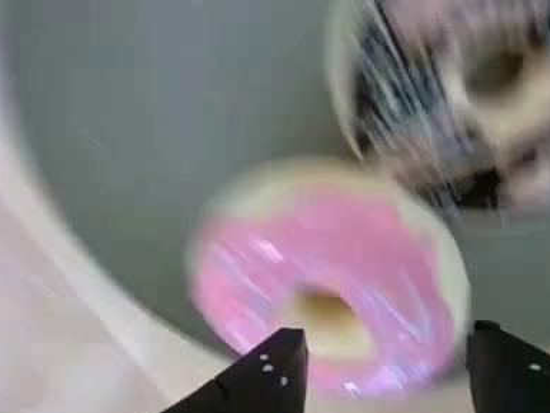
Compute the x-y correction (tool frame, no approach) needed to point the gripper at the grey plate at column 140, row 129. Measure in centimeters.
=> 7.2 centimeters left, then 4.4 centimeters up
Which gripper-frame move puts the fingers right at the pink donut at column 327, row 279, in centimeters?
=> 1.5 centimeters left, then 0.7 centimeters up, then 2.0 centimeters forward
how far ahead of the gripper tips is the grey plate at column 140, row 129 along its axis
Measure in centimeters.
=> About 4.8 centimeters
